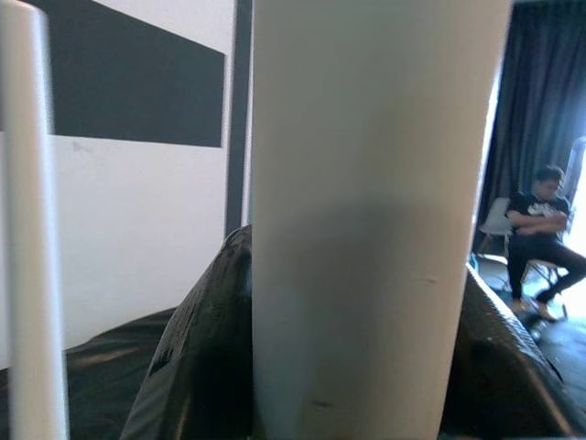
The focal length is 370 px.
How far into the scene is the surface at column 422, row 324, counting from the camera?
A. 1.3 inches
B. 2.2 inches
B
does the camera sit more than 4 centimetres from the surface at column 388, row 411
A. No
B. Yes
B
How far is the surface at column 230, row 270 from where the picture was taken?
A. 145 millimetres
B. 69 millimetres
B
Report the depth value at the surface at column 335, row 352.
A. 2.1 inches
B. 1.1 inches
A
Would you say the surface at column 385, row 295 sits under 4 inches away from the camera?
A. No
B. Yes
B
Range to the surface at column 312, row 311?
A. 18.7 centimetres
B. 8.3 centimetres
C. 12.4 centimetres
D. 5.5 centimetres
D
